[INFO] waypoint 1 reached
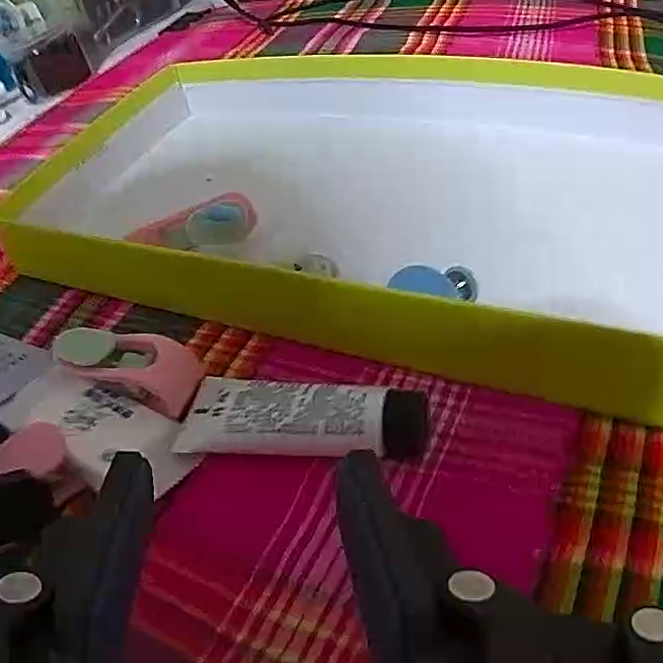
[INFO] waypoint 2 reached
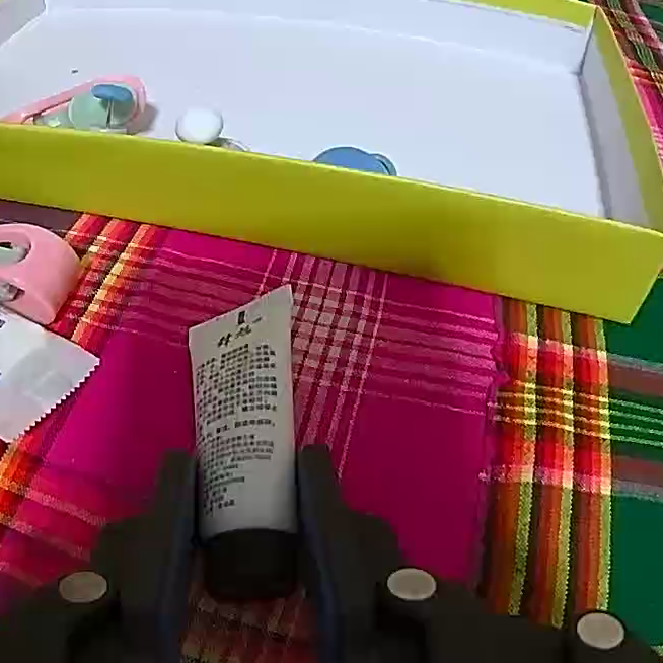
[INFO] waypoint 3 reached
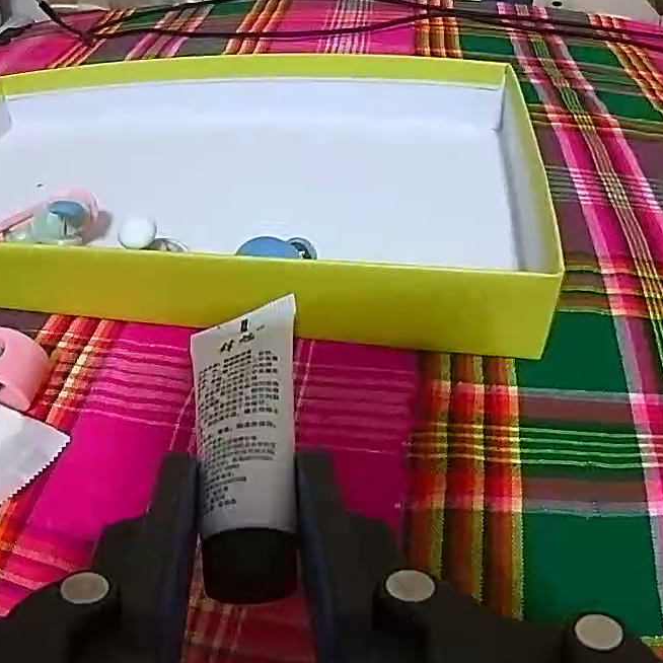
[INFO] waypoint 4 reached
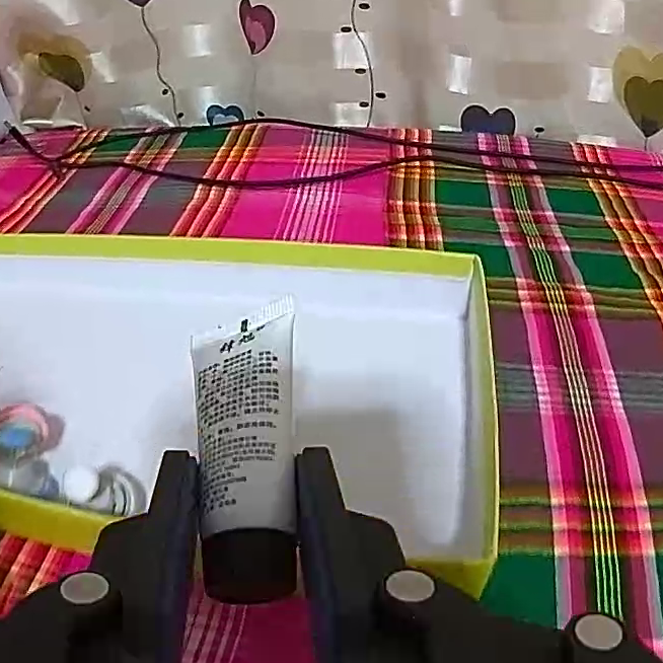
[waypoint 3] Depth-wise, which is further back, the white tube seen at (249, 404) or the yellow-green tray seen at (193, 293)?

yellow-green tray

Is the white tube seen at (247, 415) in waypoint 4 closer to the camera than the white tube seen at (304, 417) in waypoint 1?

Yes

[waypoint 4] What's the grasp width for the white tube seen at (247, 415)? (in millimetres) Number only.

20

